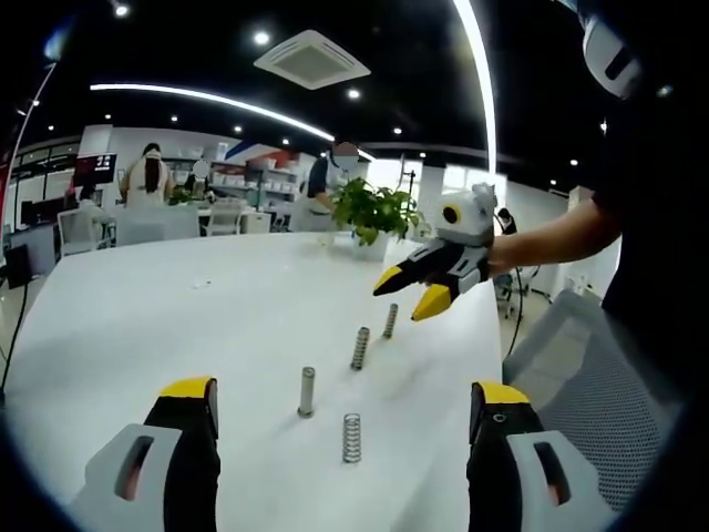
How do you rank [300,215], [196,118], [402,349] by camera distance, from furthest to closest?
[196,118] → [300,215] → [402,349]

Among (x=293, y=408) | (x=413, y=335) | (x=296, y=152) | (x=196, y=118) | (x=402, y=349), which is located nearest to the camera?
(x=293, y=408)

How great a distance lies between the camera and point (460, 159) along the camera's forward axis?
4.37 m

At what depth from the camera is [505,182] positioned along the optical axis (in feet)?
13.05

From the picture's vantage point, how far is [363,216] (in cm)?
88.6

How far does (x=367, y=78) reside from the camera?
2.44m

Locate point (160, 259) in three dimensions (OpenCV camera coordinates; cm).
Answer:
(-59.2, -5.0, 55.9)

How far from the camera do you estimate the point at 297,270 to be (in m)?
0.67

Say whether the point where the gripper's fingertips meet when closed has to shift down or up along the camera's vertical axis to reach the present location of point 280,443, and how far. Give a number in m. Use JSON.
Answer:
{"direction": "down", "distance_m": 0.085}

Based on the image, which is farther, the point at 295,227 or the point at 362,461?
the point at 295,227

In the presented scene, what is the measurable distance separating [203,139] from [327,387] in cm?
552.2

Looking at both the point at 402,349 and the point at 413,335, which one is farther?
the point at 413,335

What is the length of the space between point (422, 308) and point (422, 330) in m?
0.20

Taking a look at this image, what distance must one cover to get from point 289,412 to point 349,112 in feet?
15.32

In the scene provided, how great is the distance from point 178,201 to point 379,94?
11.002ft

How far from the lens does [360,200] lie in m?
0.89

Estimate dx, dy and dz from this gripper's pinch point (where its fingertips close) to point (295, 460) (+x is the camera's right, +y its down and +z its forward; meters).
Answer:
(-0.047, 0.091, 0.028)

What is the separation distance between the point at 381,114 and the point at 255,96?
2.33 meters

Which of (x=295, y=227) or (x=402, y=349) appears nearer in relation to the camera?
(x=402, y=349)

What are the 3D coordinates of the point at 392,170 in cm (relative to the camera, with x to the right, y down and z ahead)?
(103.6, -252.5, 514.4)

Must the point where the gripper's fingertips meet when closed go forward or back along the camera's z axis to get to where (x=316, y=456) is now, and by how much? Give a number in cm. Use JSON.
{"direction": "forward", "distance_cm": 3.6}

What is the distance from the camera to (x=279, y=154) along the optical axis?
494.7 centimetres

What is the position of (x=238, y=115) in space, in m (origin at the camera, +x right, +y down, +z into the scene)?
(-2.428, -3.518, 3.857)

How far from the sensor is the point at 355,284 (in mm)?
616

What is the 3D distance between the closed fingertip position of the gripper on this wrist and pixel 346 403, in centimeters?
12.9

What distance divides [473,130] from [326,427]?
4.56 metres

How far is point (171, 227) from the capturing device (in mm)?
887
